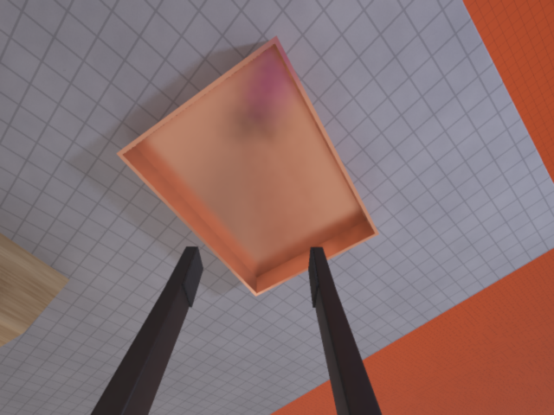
How far is the tray at (254, 172) from where the picture was taken in millimetres? Leave out the unit.
236

How far from the camera would you say the spot at pixel (293, 2) is in millimetres? Leave out the unit.
180

Along the viewing direction, how far away is the spot at pixel (273, 317) in millimetres? Leave out the unit.
338

What is the Euclidean distance between the spot at pixel (478, 139) and the tray at (254, 172) in millimetres? Leave out the unit.
208

